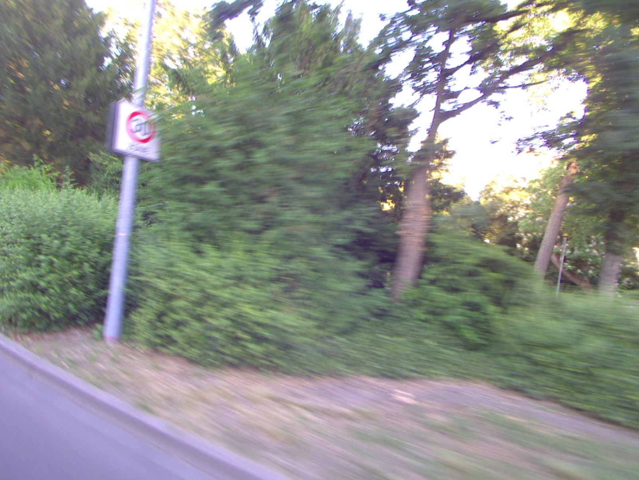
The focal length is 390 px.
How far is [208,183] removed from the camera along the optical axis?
4.89 metres

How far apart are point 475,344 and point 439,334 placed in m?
0.59

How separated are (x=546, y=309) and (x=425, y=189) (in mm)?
2485

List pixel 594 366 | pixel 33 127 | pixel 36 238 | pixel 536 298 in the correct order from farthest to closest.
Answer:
pixel 33 127
pixel 536 298
pixel 36 238
pixel 594 366

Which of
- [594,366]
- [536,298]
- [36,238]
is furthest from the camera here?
[536,298]

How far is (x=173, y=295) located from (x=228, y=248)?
0.83m

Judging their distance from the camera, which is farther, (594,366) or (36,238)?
(36,238)

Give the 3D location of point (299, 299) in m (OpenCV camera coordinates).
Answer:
(-0.26, 0.74, 5.05)

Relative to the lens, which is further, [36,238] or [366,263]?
[366,263]

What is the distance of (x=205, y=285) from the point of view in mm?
4348

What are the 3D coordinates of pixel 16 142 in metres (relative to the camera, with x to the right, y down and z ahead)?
(-10.60, -3.30, 13.43)

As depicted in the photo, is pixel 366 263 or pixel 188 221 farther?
pixel 366 263

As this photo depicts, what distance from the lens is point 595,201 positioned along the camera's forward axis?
27.1ft

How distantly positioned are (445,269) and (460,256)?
304 millimetres

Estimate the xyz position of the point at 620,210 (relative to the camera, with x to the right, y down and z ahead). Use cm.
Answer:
(594, -56, 808)

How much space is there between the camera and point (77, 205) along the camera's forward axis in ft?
21.7

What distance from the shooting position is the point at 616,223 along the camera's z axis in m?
9.58

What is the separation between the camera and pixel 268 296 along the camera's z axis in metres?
4.41

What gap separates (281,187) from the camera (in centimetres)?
535

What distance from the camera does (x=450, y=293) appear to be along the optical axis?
6.30m

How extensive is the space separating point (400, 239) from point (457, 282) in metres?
1.25

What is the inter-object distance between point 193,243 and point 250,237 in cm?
75

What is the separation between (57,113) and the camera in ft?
43.7
